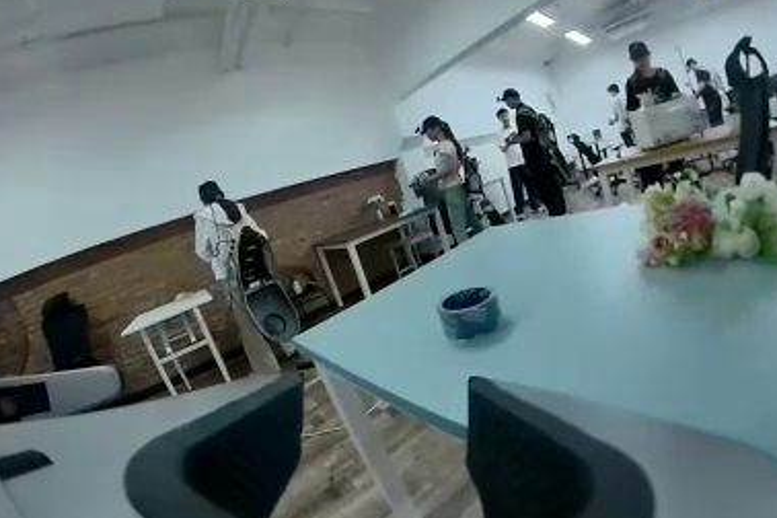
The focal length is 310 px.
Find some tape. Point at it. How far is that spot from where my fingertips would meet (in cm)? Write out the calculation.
Where the fingertips would meet: pixel (359, 376), depth ≈ 10.7 cm
Tape: pixel (469, 313), depth ≈ 40.8 cm
Forward = object depth − fingertip depth = 40.8 − 10.7 = 30.1 cm
Right of the fingertips ≈ 13.2 cm
Down from the fingertips ≈ 6.1 cm
Straight-line distance = √(forward² + right² + down²) = √(30.1² + 13.2² + 6.1²) = 33.4 cm
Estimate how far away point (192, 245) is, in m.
2.65
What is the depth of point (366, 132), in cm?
370.1
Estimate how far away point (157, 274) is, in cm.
245.1
